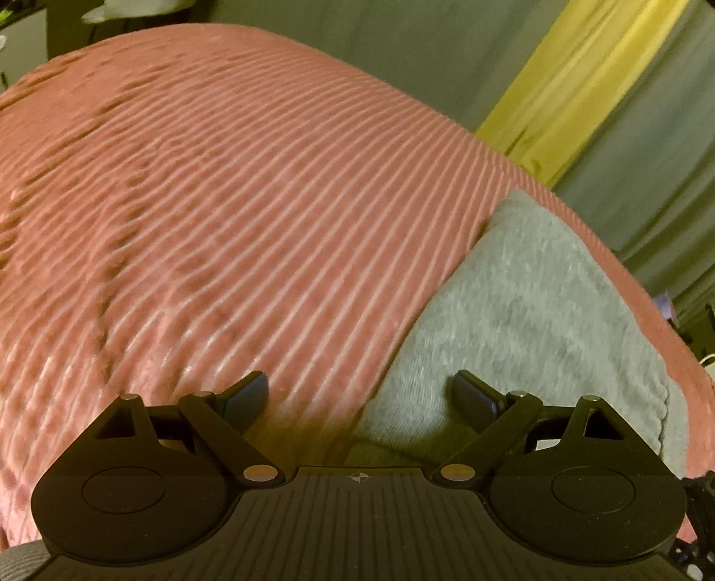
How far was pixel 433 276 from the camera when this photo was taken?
24.4 centimetres

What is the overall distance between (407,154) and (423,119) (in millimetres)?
119

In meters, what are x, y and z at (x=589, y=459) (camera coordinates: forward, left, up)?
(0.057, -0.051, -0.036)

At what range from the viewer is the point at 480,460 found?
6.6 cm

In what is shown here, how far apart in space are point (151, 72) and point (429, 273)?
36.3 cm

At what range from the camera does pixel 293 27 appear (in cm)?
84.4

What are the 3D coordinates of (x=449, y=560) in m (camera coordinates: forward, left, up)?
(0.040, -0.014, -0.041)

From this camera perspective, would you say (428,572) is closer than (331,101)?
Yes

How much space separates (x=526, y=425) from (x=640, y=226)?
1.339 meters

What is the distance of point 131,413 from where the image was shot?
0.075 metres

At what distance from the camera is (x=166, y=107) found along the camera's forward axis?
0.234 metres

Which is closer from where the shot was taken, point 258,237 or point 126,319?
point 126,319

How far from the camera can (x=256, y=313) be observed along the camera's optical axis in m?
0.178

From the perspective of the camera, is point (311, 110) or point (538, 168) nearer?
point (311, 110)

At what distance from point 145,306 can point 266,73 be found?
316 millimetres

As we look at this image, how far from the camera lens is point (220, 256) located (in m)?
0.185

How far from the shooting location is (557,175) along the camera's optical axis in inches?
37.65

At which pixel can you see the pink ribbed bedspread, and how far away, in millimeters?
(233, 233), 197 millimeters
